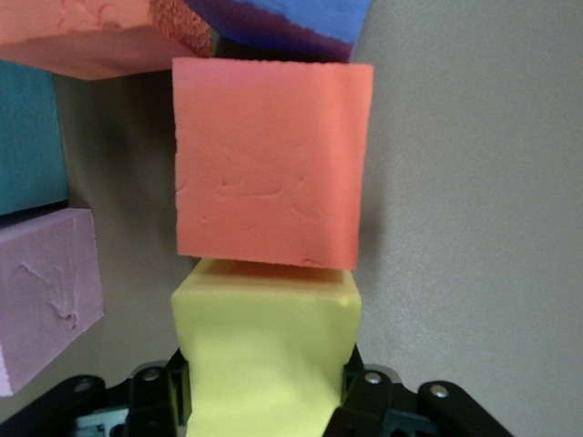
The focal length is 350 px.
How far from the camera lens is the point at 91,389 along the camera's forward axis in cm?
10.5

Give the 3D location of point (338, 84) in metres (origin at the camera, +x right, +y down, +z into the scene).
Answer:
(0.012, -0.039, 0.100)

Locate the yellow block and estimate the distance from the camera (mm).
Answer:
[266, 350], 121 mm

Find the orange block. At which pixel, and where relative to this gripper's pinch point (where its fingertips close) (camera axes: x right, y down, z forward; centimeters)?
(271, 163), offset (0.3, -8.0, -5.8)

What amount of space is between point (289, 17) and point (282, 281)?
8.0cm

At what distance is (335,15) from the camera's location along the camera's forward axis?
9.5 centimetres

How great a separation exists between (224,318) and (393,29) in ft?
0.44

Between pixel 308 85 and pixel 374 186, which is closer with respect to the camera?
pixel 308 85

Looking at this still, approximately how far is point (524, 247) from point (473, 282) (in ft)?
0.09

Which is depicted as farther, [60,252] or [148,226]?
[148,226]

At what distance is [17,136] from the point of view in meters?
0.15

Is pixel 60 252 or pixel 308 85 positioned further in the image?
pixel 60 252

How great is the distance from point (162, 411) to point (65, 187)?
0.14 meters

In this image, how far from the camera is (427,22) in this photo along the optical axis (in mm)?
145

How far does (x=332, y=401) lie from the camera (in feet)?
0.42

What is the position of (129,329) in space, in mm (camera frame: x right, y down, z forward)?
(-91, 59, 193)

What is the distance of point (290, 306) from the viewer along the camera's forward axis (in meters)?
0.12

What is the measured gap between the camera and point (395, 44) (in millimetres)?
149

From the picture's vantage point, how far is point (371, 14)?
14.7 cm
